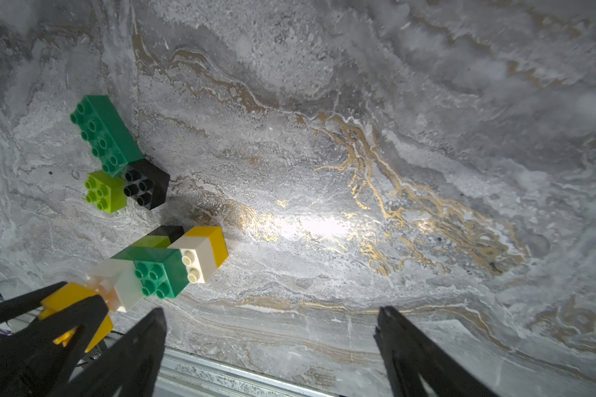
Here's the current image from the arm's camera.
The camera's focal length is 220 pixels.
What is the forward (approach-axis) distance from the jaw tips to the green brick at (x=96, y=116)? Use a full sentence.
The approach-axis offset between the TCP and the green brick at (x=96, y=116) is 0.143 m.

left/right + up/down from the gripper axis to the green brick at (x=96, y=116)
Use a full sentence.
In the tool frame, pointing the fingers straight at the green brick at (x=96, y=116) calls for a shift of 0.162 m left and 0.057 m up.

